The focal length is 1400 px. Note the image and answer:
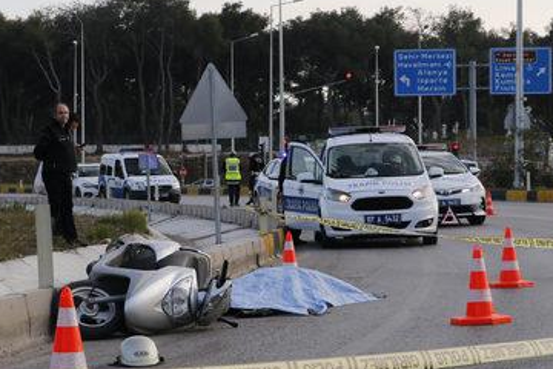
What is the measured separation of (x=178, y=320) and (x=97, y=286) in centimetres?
68

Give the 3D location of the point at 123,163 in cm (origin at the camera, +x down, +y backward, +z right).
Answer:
(-63, -4247, -465)

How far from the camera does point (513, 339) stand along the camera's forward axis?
10.0 m

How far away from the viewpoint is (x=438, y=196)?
26.3 m

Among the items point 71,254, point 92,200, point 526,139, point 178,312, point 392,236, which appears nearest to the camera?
point 178,312

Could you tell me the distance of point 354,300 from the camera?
43.0 ft

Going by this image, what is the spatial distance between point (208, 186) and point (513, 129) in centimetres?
1663

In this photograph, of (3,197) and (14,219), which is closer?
(14,219)

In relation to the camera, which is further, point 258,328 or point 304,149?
point 304,149

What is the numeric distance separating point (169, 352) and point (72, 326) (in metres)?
1.73

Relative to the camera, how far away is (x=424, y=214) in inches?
830

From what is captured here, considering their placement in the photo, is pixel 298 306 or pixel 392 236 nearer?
pixel 298 306

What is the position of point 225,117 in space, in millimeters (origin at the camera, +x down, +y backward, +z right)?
(-922, -19264, -710)

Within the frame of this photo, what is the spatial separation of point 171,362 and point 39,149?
25.1 feet

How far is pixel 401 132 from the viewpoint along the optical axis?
24.0 metres

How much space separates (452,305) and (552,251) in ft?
24.3

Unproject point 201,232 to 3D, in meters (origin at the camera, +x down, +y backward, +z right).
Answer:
(0.89, -25.75, -1.37)

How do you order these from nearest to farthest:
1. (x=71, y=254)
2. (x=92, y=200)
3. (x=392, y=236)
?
(x=71, y=254) → (x=392, y=236) → (x=92, y=200)

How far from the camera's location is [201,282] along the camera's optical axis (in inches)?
447

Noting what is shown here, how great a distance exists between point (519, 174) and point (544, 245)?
29.0 metres

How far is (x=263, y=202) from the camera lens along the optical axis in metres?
20.0

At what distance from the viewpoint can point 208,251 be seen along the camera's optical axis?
633 inches

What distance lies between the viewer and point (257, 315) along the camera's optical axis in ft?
39.8
